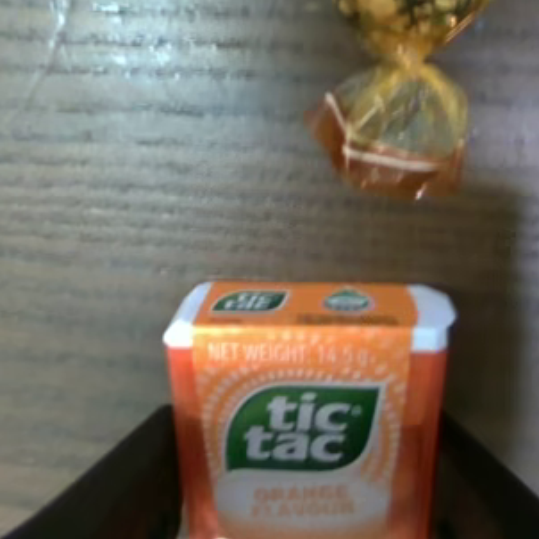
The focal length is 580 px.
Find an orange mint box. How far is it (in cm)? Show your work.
Position in the image: (309, 359)
Edges: (177, 417), (438, 417)
Size in the image = 438 - 177 = 261 px
Actual size ≈ 3.5 cm
Distance from the camera = focal length · actual size / size in the image = 580 · 3.5 / 261 = 7.8 cm
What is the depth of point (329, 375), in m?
0.08
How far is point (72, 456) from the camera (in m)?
0.10
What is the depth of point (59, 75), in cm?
8.2
